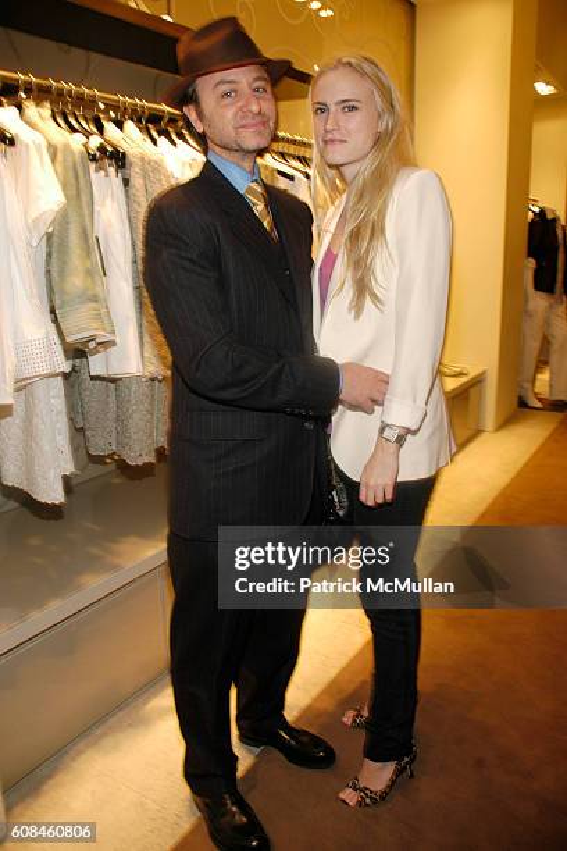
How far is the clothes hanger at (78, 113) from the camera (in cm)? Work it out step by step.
Opposite edges: (78, 84), (78, 140)
Actual size ≈ 14.3 cm
Apparent size = 140 − 84 = 56 px
Focal length ≈ 690 px
Depth = focal length × actual size ÷ apparent size = 690 × 14.3 ÷ 56 = 176.2 cm
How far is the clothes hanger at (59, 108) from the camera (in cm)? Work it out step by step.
Opposite edges: (59, 80), (66, 131)
Actual size ≈ 12.9 cm
Apparent size = √((66 − 59)² + (131 − 80)²) = 51 px
Depth = focal length × actual size ÷ apparent size = 690 × 12.9 ÷ 51 = 174.5 cm
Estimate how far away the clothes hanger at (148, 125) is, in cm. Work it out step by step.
Opposite edges: (148, 101), (153, 144)
Actual size ≈ 12.4 cm
Apparent size = √((153 − 148)² + (144 − 101)²) = 43 px
Depth = focal length × actual size ÷ apparent size = 690 × 12.4 ÷ 43 = 199.0 cm
